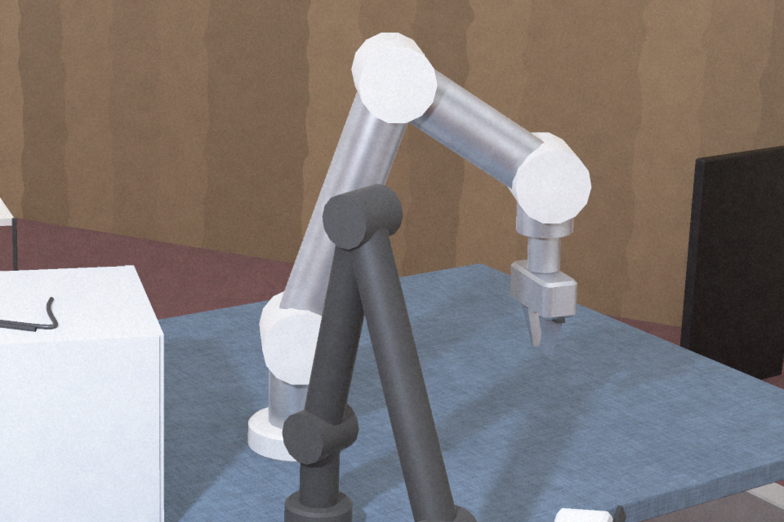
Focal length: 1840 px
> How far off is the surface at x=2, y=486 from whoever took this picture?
~6.7 feet.
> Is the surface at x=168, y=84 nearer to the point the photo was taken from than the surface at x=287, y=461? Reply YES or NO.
NO.
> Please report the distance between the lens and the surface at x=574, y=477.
~7.6 feet.
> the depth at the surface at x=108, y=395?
~6.7 feet.
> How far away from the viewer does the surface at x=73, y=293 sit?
~7.2 feet.
